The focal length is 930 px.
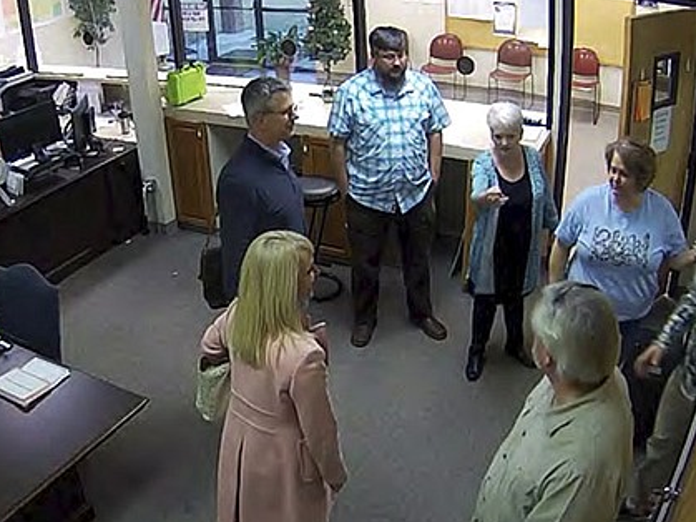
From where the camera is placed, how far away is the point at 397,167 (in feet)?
17.2

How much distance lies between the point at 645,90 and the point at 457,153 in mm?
1212

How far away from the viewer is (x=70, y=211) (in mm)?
6604

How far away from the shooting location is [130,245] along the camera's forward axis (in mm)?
7075

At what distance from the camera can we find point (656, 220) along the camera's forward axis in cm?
397

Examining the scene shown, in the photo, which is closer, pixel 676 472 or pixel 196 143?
pixel 676 472

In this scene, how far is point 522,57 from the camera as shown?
9014 millimetres

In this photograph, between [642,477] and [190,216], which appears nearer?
[642,477]

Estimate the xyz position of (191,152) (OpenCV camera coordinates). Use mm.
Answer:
(-1184, -826, 6945)

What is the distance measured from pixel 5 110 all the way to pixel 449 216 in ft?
12.0

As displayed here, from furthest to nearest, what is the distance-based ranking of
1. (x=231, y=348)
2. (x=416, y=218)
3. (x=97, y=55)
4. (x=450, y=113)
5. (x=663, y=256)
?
(x=97, y=55)
(x=450, y=113)
(x=416, y=218)
(x=663, y=256)
(x=231, y=348)

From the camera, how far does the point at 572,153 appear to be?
8.24 metres

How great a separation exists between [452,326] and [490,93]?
4544mm

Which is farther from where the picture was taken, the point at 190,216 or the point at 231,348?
the point at 190,216

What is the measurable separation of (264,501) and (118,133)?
474cm

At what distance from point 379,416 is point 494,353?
0.88m

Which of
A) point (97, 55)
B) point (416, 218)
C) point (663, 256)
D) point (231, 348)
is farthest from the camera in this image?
point (97, 55)

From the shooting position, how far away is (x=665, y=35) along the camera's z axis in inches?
203

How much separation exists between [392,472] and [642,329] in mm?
1358

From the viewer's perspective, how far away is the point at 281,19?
761cm

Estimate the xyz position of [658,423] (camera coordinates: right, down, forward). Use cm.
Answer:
(118, 62, 374)

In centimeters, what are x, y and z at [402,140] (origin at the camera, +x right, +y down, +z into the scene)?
(30, -67, 519)

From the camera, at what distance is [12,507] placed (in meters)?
3.49
